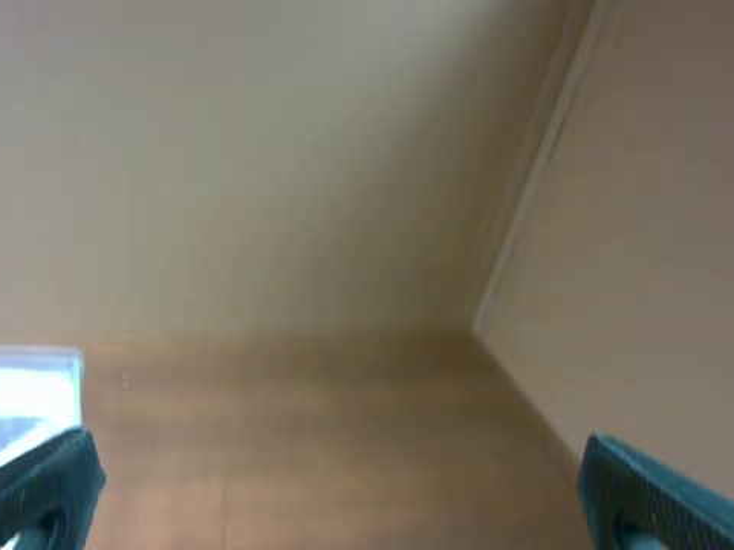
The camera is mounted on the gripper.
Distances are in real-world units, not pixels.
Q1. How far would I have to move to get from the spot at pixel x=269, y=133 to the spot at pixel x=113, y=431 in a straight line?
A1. 17.3 inches.

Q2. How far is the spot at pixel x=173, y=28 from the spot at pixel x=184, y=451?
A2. 20.3 inches.

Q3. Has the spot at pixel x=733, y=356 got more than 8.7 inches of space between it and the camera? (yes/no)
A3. Yes.

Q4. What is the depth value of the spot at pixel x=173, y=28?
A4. 22.5 inches.

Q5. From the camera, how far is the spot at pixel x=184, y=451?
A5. 23.9 inches.

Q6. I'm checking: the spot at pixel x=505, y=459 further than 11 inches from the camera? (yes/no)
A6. Yes.

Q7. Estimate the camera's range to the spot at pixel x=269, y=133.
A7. 26.4 inches.

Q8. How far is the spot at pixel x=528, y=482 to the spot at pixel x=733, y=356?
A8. 11.2 inches.

